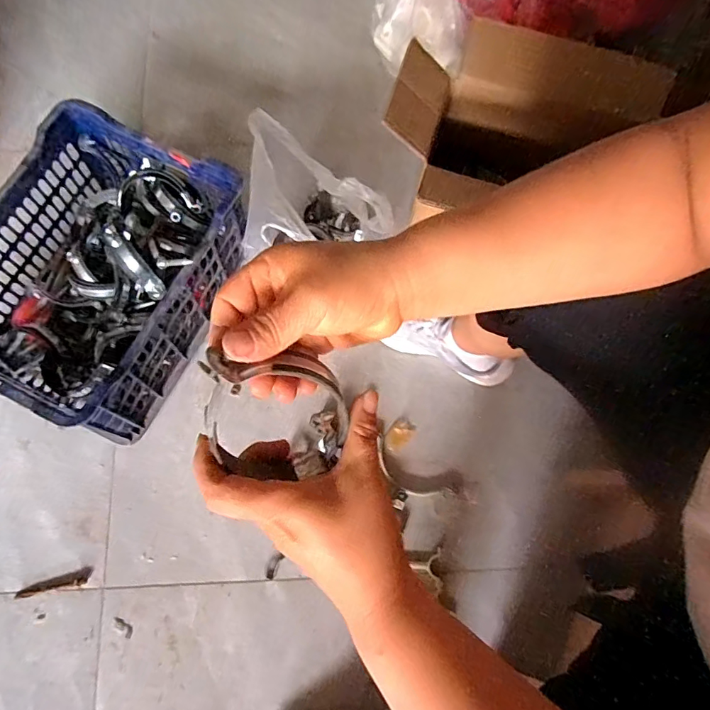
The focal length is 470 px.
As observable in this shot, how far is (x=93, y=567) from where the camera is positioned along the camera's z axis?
2.188 ft

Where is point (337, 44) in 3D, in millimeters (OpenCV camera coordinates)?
(-44, -657, 1077)

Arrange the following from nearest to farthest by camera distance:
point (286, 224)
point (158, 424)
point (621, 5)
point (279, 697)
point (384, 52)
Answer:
point (286, 224) → point (279, 697) → point (158, 424) → point (621, 5) → point (384, 52)

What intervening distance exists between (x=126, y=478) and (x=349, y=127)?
0.81 metres

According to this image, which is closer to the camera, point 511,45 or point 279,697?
point 279,697

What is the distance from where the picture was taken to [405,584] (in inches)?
9.22

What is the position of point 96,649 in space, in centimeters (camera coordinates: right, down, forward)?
(-38.3, 43.6, 63.0)

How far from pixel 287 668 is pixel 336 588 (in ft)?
1.70

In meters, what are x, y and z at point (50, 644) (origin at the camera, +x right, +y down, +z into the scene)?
(-0.452, 0.430, 0.628)

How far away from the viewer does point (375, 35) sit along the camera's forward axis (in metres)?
1.06

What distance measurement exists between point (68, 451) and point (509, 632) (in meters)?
0.72

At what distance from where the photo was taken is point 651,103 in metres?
0.78

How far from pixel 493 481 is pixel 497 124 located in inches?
23.51

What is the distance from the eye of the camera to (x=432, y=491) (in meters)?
0.72

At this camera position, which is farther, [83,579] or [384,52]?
[384,52]

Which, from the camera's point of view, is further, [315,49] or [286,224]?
[315,49]

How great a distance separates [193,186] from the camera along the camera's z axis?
774mm

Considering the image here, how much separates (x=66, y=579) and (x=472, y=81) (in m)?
1.00

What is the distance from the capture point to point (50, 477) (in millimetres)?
712

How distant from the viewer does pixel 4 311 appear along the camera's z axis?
76.6 centimetres

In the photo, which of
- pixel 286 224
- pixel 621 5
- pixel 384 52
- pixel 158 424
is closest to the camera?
pixel 286 224

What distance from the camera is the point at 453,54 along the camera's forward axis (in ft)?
3.37

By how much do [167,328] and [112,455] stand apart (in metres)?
0.23
